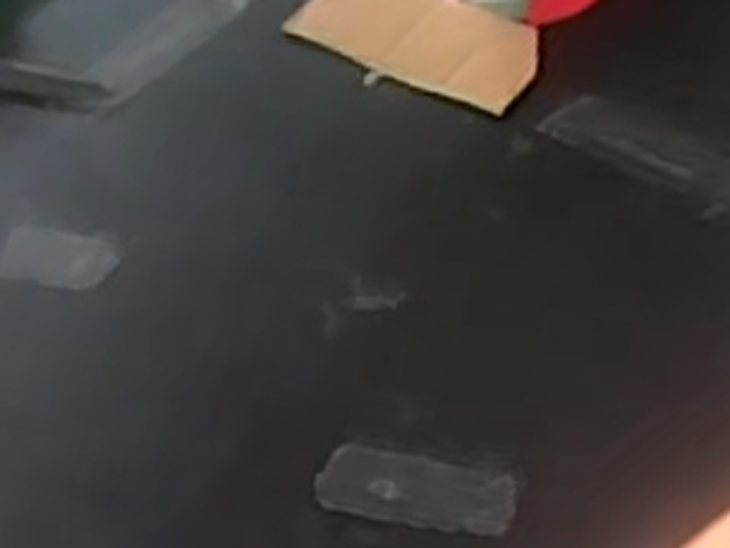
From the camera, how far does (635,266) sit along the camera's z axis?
0.951 meters

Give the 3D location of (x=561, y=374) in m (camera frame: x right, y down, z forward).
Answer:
(0.104, 0.054, 0.914)

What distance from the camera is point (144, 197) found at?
1006 millimetres

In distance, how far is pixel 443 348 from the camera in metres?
0.923

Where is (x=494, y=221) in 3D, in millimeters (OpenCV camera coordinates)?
(72, -29, 972)

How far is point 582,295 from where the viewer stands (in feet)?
3.084

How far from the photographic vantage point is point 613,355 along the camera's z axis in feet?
3.022

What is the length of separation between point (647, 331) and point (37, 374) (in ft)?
1.074

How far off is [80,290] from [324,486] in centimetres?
19.7

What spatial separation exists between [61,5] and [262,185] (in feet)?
0.698

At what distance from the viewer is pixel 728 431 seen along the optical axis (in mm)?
896

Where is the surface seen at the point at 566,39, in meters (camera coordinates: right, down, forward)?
(0.125, -0.146, 1.091)

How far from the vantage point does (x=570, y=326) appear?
0.931 metres

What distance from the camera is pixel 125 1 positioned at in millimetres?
1114

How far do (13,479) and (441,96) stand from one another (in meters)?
0.368

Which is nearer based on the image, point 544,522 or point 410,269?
point 544,522

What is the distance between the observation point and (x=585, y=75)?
3.501 ft

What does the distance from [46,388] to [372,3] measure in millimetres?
356

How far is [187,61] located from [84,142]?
94 millimetres
